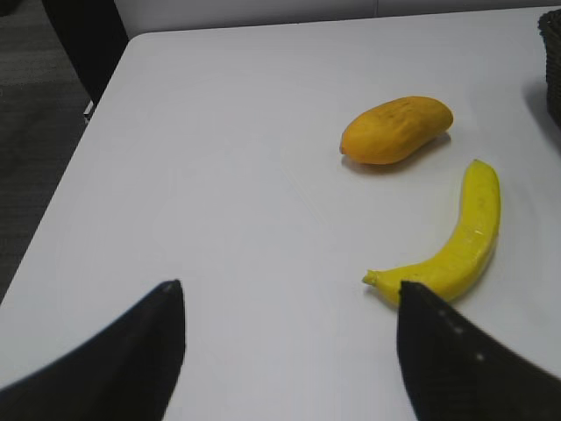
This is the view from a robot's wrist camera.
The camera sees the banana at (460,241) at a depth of 35 centimeters.
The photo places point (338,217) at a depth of 40 centimeters.
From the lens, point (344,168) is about 44 centimeters away.
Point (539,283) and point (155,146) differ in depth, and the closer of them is point (539,283).
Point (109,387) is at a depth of 7 centimeters.
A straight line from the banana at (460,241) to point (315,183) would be 15 centimeters long.
